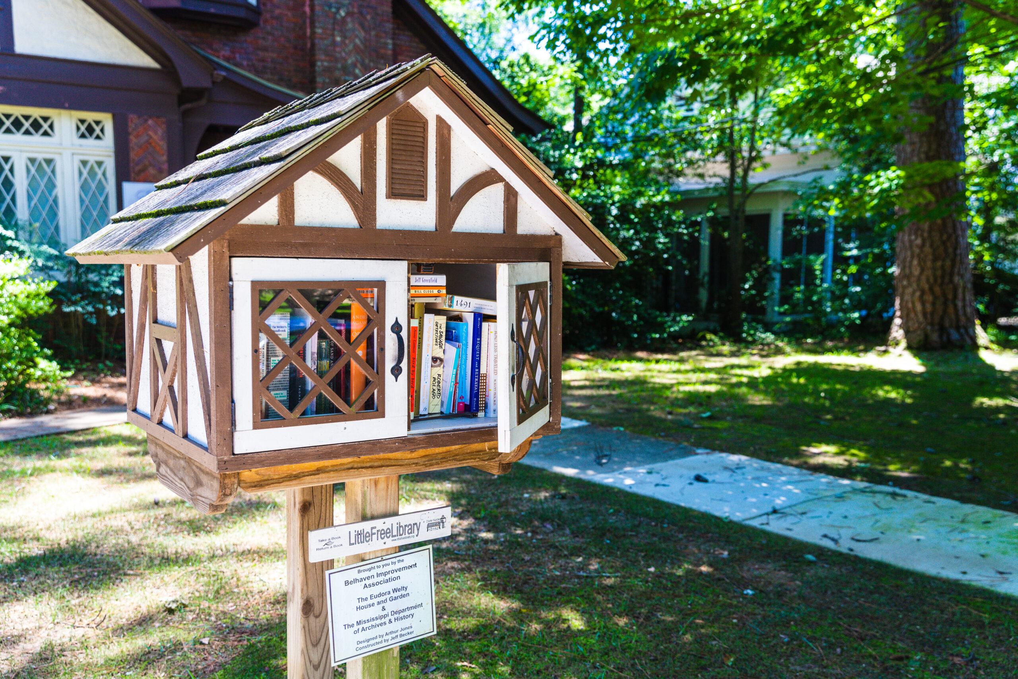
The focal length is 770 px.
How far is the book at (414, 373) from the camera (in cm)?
241.2
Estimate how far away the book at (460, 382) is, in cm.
250.8
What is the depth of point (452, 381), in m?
2.50
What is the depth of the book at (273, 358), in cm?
209.2
